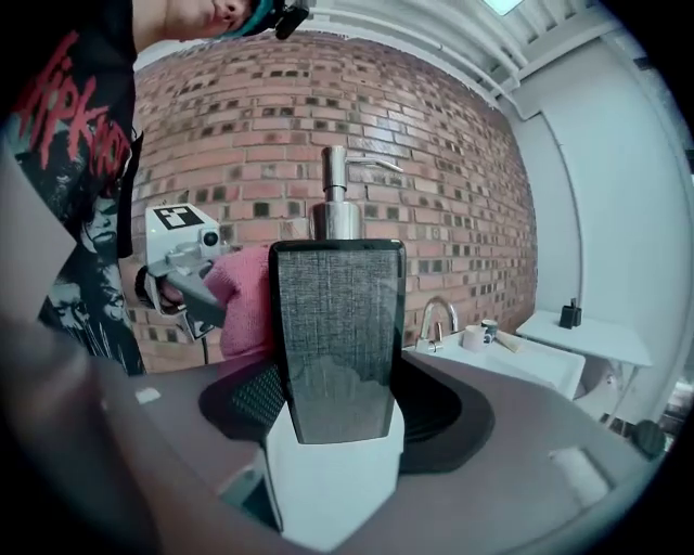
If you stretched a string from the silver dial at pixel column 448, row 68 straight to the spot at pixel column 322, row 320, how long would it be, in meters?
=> Silver dial not found.
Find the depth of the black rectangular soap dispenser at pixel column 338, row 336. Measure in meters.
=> 0.071
